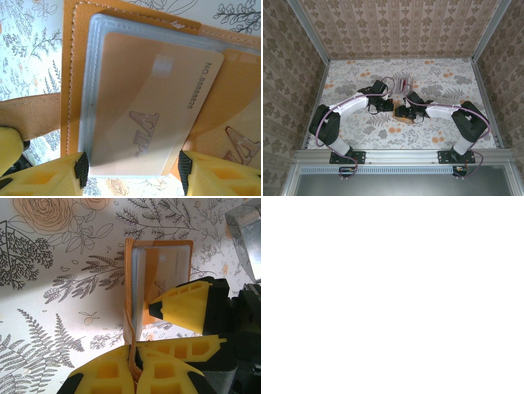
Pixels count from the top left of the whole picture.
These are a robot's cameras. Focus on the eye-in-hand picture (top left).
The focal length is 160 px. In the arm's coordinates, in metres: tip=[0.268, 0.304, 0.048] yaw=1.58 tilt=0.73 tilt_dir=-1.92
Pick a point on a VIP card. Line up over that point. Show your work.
VIP card: pixel (151, 110)
Where the gripper would land: (133, 158)
Offset right in the image ≈ 0.011 m
Offset up in the image ≈ 0.032 m
Image right, in the arm's axes = (cos(yaw), sin(yaw)) = (cos(1.58), sin(1.58)) = (-0.009, 1.000)
Image up, in the arm's axes = (-sin(yaw), cos(yaw)) = (-1.000, -0.009)
Move = offset right × image right + offset up × image up = 0.011 × (-0.009, 1.000) + 0.032 × (-1.000, -0.009) = (-0.032, 0.011) m
Target = tip + move = (0.268, 0.304) + (-0.032, 0.011) = (0.236, 0.315) m
Length of the move = √((-0.032)² + 0.011²) = 0.034 m
Lined up already (within 0.02 m)? 0.034 ≥ 0.02, so no
